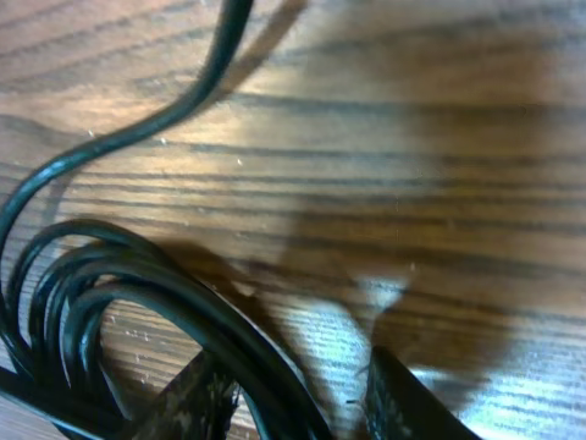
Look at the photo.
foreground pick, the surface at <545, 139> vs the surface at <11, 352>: The surface at <545, 139>
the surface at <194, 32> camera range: 9 cm
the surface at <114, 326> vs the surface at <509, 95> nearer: The surface at <509, 95>
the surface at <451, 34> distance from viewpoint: 7 cm
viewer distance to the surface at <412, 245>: 9 cm
